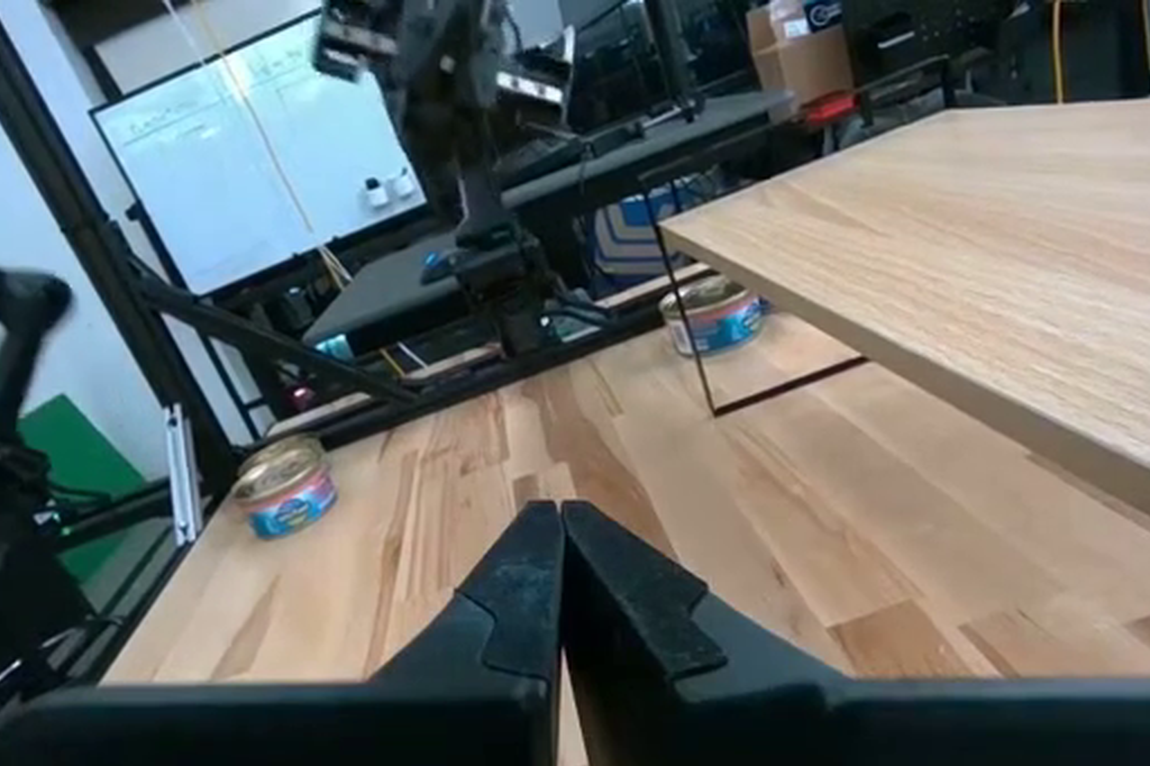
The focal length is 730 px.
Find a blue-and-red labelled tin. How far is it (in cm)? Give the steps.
Location: (286, 493)
Edge pixels: (245, 507), (326, 467)
Apparent size = √((326 − 245)² + (507 − 467)²) = 90 px
Real size ≈ 7.6 cm
Depth = focal length × real size ÷ apparent size = 730 × 7.6 ÷ 90 = 61.6 cm
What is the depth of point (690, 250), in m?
0.40
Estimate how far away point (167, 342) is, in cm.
76.0
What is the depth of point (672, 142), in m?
1.00
